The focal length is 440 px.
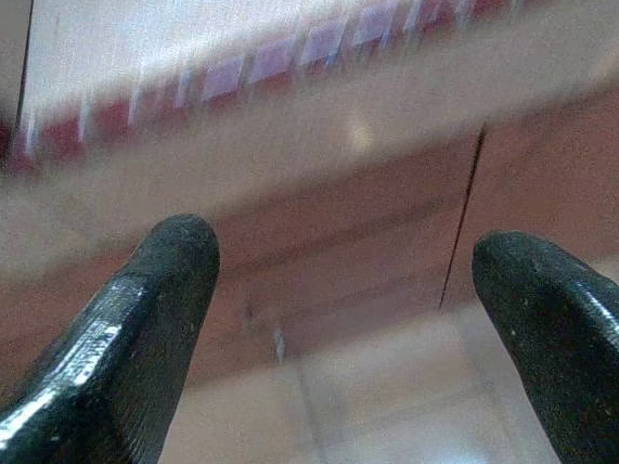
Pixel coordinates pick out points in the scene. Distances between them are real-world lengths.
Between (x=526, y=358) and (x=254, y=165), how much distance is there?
0.14 m

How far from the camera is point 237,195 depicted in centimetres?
20.5

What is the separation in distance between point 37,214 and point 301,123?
0.12 meters

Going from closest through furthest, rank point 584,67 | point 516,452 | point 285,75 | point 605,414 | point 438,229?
1. point 605,414
2. point 285,75
3. point 584,67
4. point 438,229
5. point 516,452

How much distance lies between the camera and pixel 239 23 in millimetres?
161

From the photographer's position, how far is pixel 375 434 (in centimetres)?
70.3

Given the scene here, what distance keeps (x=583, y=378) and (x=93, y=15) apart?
0.21 meters

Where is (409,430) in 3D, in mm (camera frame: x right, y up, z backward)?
(158, -315, -694)

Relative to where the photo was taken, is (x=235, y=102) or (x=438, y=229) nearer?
(x=235, y=102)

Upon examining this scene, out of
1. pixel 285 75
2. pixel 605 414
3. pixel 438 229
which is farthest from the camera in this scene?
pixel 438 229

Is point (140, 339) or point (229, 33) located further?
point (229, 33)

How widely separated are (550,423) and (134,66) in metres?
0.17

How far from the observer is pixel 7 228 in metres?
0.19

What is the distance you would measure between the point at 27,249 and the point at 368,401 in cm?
62.9

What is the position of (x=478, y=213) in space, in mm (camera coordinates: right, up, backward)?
(163, 18, -420)

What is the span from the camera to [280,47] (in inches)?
5.94

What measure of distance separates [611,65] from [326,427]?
67.1 centimetres

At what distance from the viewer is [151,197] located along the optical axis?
0.19 m

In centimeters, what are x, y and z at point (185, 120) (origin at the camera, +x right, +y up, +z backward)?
(-4.4, 4.0, -15.9)

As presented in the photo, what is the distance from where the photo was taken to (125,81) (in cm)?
16.2

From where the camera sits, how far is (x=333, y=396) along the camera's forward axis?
74.3 centimetres

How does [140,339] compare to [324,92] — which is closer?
[140,339]

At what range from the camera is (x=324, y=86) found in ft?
0.53
